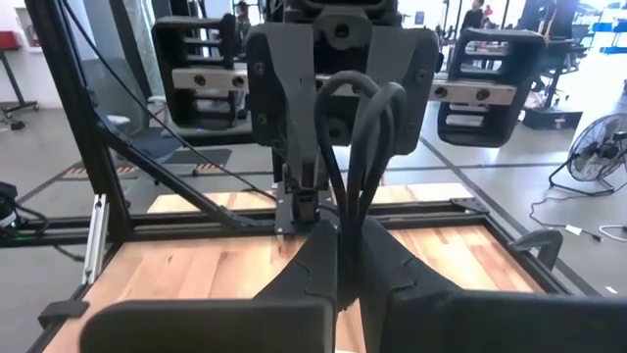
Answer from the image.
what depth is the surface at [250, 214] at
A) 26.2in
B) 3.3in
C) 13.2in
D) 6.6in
A) 26.2in
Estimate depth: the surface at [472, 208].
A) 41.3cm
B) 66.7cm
B) 66.7cm
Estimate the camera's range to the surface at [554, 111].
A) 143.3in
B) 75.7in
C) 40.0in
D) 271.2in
A) 143.3in
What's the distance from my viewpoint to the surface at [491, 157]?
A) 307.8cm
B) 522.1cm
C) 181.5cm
A) 307.8cm
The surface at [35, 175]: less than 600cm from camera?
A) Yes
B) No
A) Yes
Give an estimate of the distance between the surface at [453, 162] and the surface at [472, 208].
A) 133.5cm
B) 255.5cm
B) 255.5cm
